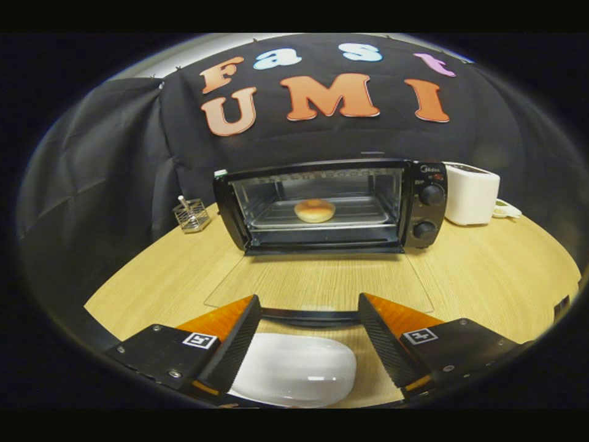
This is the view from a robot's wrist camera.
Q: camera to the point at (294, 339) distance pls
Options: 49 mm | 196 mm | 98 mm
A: 196 mm
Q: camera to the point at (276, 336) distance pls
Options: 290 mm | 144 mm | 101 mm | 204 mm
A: 204 mm
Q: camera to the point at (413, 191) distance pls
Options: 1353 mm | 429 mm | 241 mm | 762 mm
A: 241 mm
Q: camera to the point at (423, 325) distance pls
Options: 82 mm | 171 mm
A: 82 mm
